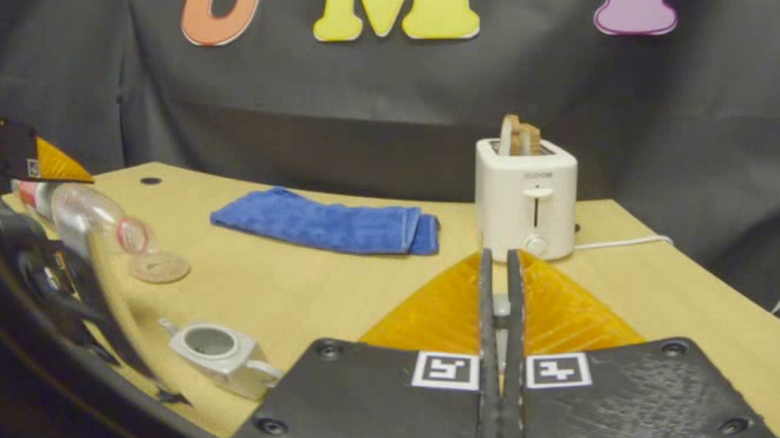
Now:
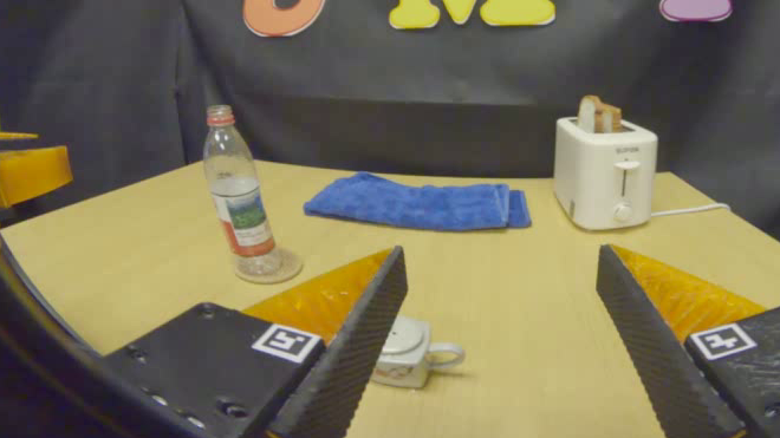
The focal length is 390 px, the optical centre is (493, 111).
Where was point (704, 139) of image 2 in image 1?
[649, 164]
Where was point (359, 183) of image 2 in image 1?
[270, 198]
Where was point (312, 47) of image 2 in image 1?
[241, 58]
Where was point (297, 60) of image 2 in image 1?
[226, 70]
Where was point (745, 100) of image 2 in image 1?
[692, 121]
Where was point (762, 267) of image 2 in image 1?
[690, 305]
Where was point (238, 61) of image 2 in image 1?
[173, 69]
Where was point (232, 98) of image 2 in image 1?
[167, 106]
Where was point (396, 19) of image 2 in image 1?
[320, 30]
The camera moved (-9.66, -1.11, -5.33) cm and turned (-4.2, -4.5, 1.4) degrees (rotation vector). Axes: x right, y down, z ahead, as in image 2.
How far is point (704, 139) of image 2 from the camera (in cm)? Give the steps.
Same point in image 1: (649, 164)
Lens distortion: too large to triangulate
Depth ≈ 73.7 cm
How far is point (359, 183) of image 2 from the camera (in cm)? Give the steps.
Same point in image 1: (270, 198)
Lens distortion: too large to triangulate
Depth ≈ 71.4 cm
